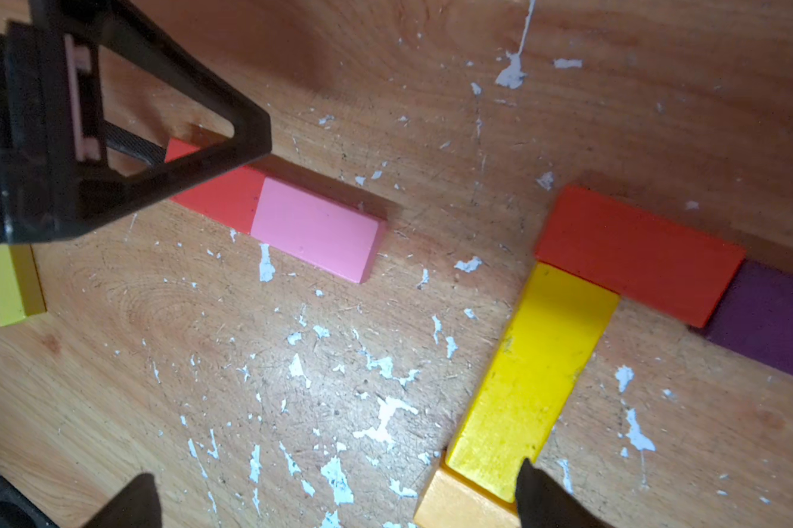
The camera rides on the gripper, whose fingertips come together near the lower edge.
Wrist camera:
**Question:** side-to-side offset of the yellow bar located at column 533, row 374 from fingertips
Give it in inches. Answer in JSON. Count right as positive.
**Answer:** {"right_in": 3.0}

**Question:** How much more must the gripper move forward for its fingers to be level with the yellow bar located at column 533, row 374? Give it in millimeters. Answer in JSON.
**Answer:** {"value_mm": 62}

